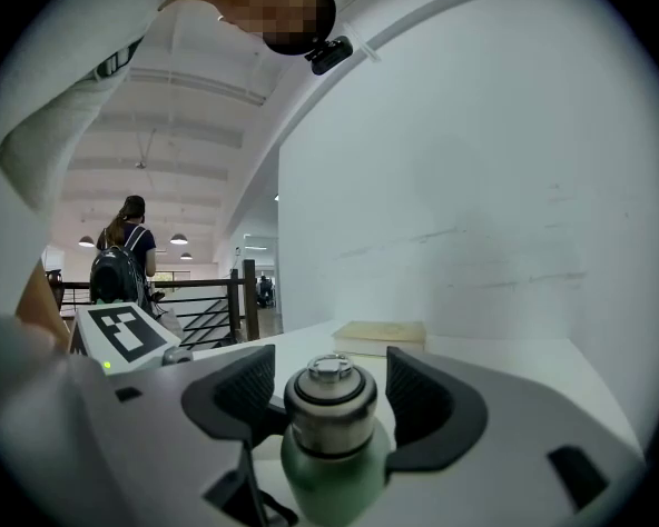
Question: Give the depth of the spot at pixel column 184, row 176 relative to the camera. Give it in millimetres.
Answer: 2828

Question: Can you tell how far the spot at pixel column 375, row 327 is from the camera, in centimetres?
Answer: 46.2

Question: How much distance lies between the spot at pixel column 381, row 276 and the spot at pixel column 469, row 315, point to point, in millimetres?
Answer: 295

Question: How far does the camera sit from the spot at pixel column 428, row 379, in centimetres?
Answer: 6.4

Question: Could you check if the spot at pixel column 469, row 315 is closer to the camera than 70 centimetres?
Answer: Yep.

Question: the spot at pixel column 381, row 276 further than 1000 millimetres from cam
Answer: Nope.

